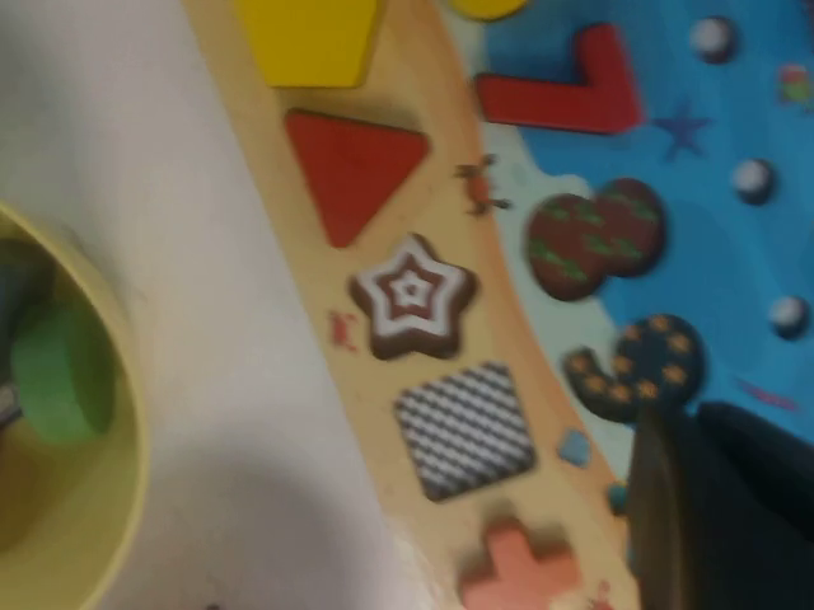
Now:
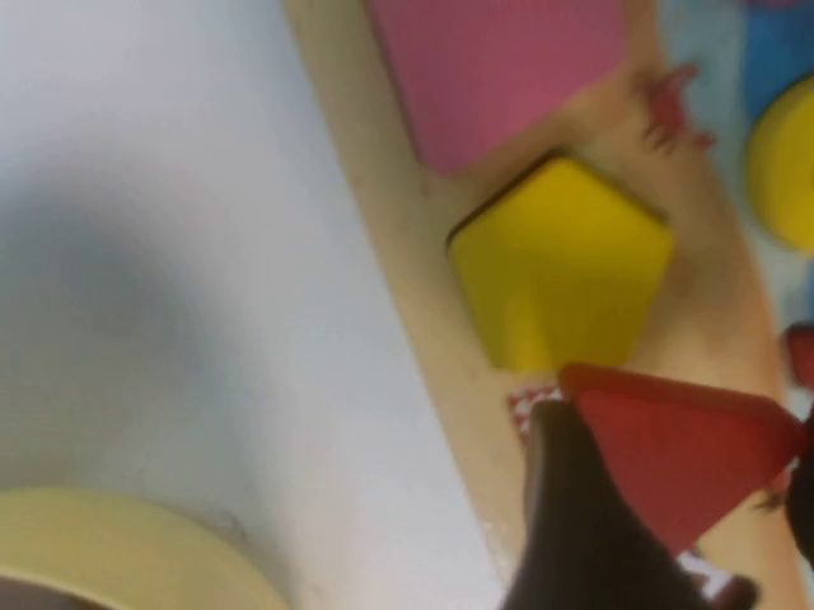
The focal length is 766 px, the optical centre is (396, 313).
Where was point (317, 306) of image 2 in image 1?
[150, 81]
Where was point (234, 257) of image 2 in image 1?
[88, 37]
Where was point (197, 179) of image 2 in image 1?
out of view
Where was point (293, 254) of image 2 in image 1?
[133, 38]
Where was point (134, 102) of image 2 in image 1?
out of view
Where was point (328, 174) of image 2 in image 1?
out of view
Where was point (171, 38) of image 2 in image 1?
out of view
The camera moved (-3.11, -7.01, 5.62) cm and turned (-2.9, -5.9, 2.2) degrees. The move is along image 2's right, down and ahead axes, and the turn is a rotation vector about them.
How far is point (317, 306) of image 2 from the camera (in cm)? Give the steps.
Match in image 1: (150, 81)
Lens distortion: small
With the camera's turn undone = (150, 81) rotated by (2.9, 5.9, -2.2) degrees = (222, 53)
Parallax in y = 53 - 306 = -253 px
Pixels from centre = 53 - 313 = -260 px
Depth = (focal length * move down - pixels from centre * move ahead) / parallax = (766 * (-7.01) - (-260) * 5.62) / (-253) = (-5369.66 - (-1461.2)) / (-253) = -3908.46 / (-253) = 15.4 cm
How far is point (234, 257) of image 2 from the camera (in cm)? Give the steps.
Match in image 1: (88, 37)
Lens distortion: small
With the camera's turn undone = (88, 37) rotated by (2.9, 5.9, -2.2) degrees = (161, 14)
Parallax in y = 14 - 257 = -243 px
Pixels from centre = 14 - 313 = -299 px
Depth = (focal length * move down - pixels from centre * move ahead) / parallax = (766 * (-7.01) - (-299) * 5.62) / (-243) = (-5369.66 - (-1680.38)) / (-243) = -3689.28 / (-243) = 15.2 cm
